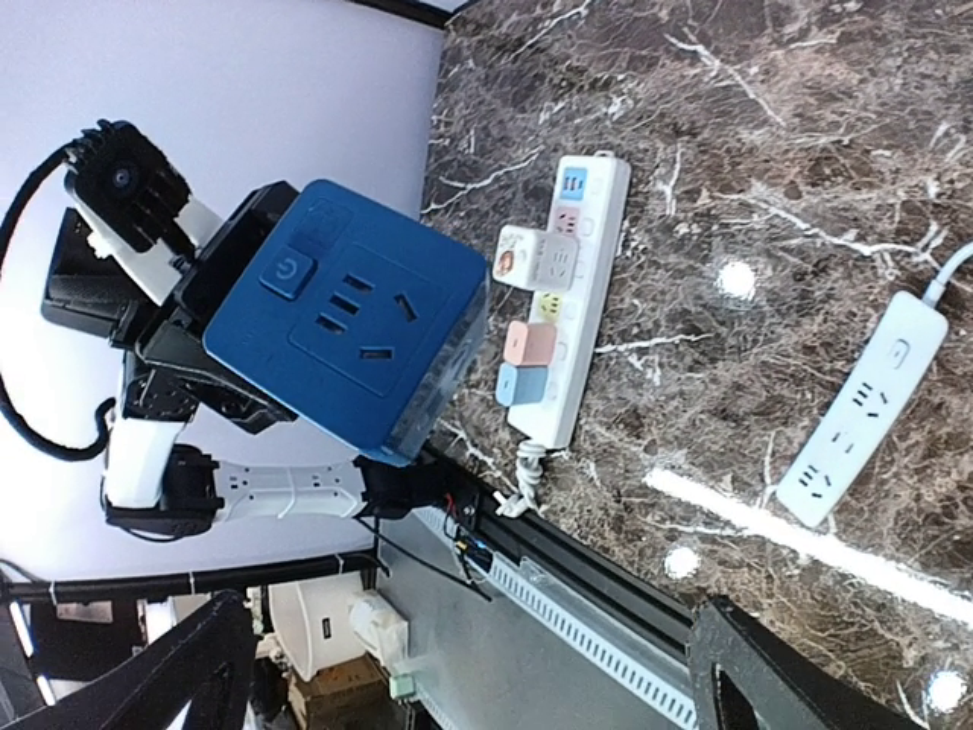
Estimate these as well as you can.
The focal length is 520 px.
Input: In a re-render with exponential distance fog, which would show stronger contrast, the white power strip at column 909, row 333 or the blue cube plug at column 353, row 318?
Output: the blue cube plug
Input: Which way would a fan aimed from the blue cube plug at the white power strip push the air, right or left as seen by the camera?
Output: right
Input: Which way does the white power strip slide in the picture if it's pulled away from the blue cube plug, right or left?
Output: right
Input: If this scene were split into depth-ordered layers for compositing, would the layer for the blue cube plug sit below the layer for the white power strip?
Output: no
